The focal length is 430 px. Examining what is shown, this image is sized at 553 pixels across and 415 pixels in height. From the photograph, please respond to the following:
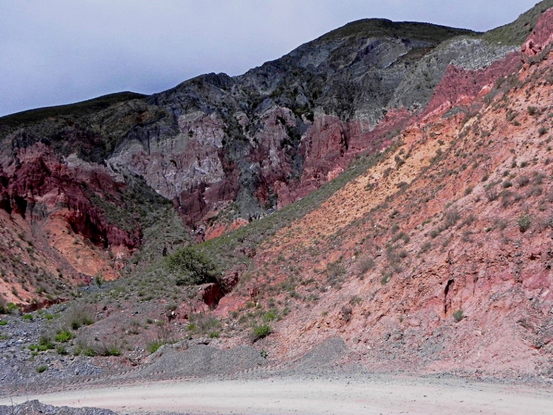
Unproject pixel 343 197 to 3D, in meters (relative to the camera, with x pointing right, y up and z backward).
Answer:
(4.54, 0.69, -29.41)

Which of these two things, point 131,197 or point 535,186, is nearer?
point 535,186

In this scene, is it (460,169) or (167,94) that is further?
(167,94)

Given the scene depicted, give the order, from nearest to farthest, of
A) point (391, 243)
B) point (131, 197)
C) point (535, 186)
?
point (535, 186) < point (391, 243) < point (131, 197)

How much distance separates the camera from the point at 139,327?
19.1 metres

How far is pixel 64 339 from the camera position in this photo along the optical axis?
1759cm

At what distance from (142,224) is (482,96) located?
3856 cm

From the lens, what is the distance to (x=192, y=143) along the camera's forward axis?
6178 cm

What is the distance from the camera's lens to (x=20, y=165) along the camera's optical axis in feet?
151

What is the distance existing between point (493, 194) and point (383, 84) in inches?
1737

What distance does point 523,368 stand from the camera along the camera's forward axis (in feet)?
28.0

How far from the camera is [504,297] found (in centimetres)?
1036

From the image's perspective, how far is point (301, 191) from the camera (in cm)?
4819

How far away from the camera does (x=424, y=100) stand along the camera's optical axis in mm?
43031

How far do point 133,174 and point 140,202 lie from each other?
7002mm

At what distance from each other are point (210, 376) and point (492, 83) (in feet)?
94.4

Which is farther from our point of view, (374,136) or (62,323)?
(374,136)

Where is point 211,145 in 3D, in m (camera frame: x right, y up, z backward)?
(-9.18, 8.74, -61.03)

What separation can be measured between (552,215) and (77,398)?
13443 mm

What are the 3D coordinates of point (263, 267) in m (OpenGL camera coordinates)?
(-0.70, -3.29, -23.81)

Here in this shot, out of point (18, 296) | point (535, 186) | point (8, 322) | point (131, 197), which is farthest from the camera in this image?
point (131, 197)

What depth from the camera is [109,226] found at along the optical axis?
47.6m

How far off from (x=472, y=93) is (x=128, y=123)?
53.6 metres
